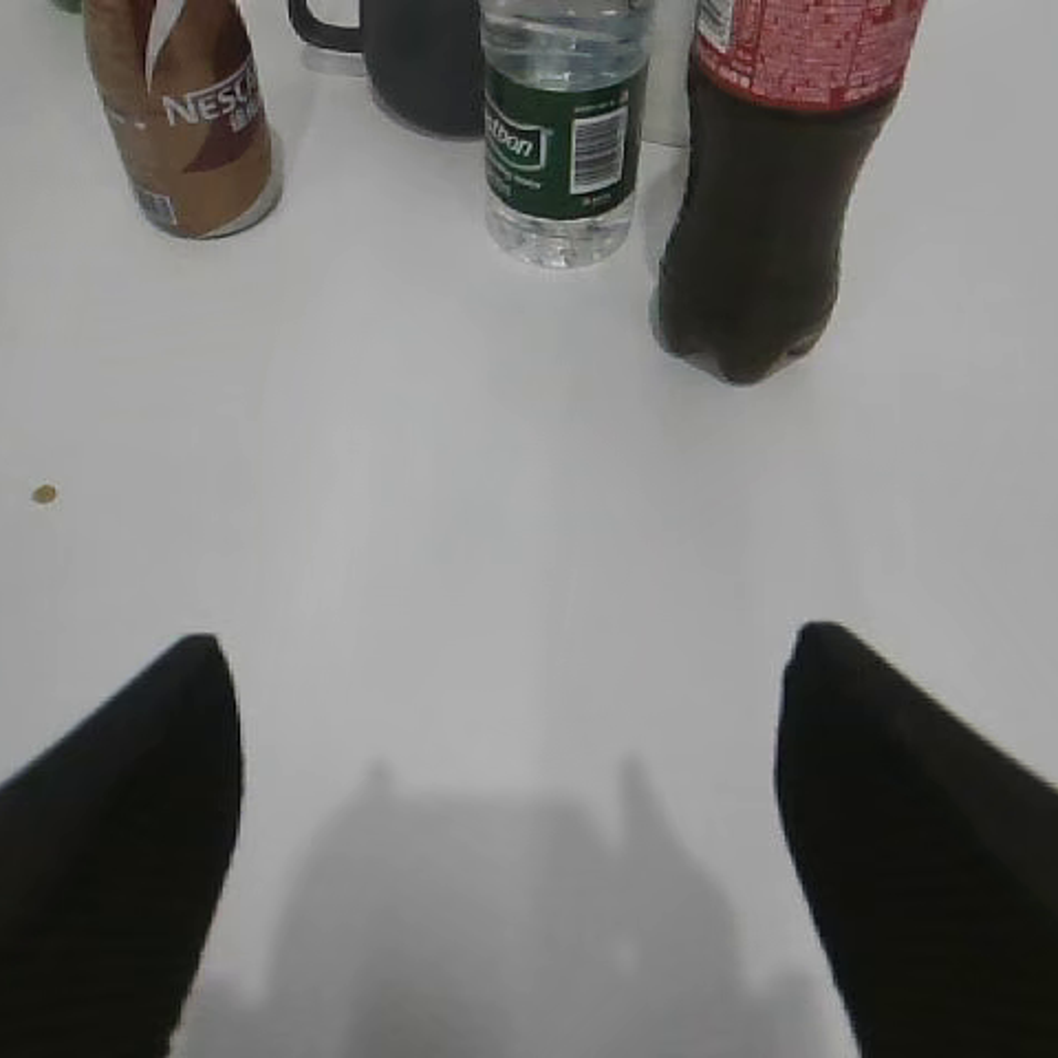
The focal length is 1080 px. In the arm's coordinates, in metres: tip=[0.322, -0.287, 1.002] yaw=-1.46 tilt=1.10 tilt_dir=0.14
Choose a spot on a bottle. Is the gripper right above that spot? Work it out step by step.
Bottle: at (563, 78)
Spot straight below the gripper: (550, 1035)
Error right in the picture: about 0.016 m
Error up in the picture: about 0.258 m
Picture right, in the arm's axes = (cos(yaw), sin(yaw)) = (cos(-1.46), sin(-1.46)) = (0.111, -0.994)
Picture up, in the arm's axes = (-sin(yaw), cos(yaw)) = (0.994, 0.111)
Move = error right * picture right + error up * picture up = 0.016 * (0.111, -0.994) + 0.258 * (0.994, 0.111) = (0.258, 0.013) m
Goal = tip + move = (0.322, -0.287) + (0.258, 0.013) = (0.580, -0.274) m
Length of the move = sqrt(0.258^2 + 0.013^2) = 0.258 m
Lined up (within 0.02 m)? 0.258 >= 0.02, so no
